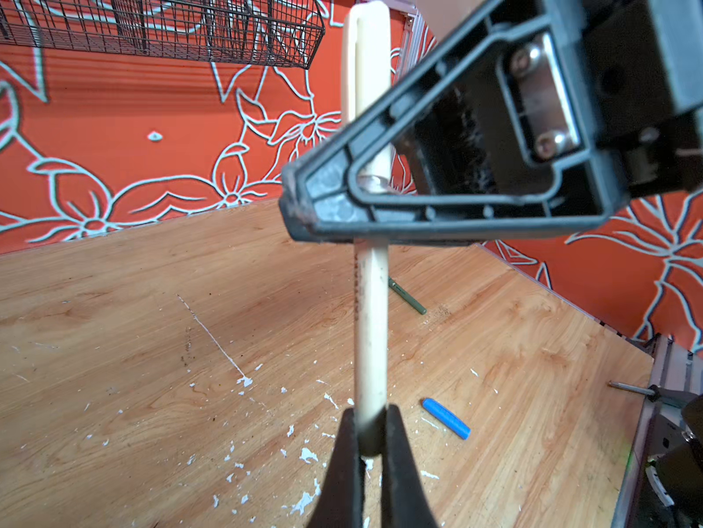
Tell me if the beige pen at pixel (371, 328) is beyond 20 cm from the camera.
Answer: No
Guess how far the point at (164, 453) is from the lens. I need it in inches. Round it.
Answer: 12 in
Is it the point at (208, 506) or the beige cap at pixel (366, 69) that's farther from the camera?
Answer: The point at (208, 506)
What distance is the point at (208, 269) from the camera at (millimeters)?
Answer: 487 mm
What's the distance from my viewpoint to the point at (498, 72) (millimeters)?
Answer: 78 mm
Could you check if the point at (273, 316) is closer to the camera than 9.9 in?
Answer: No
